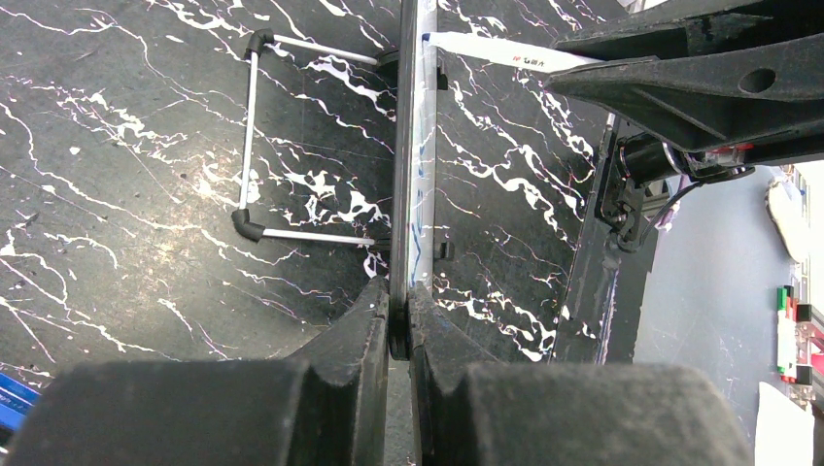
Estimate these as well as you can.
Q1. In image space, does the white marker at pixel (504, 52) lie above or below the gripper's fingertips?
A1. above

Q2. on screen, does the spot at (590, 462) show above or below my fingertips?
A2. below

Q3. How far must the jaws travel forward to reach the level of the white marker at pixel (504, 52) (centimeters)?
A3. approx. 9.7 cm

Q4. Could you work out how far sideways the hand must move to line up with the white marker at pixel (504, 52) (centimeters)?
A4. 4.6 cm right

